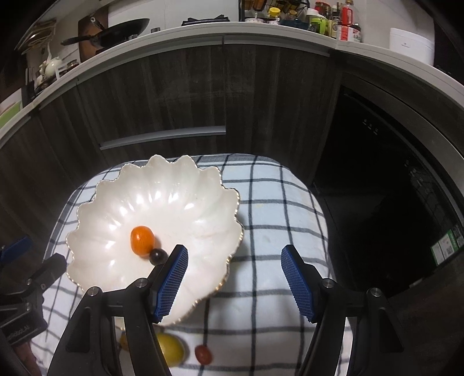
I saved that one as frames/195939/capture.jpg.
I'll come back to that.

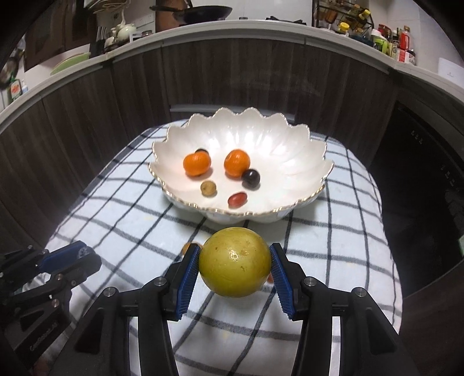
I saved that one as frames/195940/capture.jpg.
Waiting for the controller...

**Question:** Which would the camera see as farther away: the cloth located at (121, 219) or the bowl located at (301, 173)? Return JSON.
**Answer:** {"value": "bowl"}

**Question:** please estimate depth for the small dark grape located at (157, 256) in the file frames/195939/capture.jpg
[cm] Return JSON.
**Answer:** {"value_cm": 22.0}

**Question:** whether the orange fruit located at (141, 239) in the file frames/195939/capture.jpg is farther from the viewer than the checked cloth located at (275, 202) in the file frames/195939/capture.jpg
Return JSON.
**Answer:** {"value": false}

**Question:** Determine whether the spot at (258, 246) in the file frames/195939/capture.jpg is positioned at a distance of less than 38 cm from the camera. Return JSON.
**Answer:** {"value": true}

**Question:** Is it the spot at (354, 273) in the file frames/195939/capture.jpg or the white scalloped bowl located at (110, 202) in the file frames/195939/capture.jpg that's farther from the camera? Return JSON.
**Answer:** {"value": "spot at (354, 273) in the file frames/195939/capture.jpg"}

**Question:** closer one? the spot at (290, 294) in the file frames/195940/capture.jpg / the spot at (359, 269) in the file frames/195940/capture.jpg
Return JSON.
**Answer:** {"value": "spot at (290, 294) in the file frames/195940/capture.jpg"}

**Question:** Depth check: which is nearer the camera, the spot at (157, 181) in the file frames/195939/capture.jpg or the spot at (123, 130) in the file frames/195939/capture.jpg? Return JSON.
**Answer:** {"value": "spot at (157, 181) in the file frames/195939/capture.jpg"}

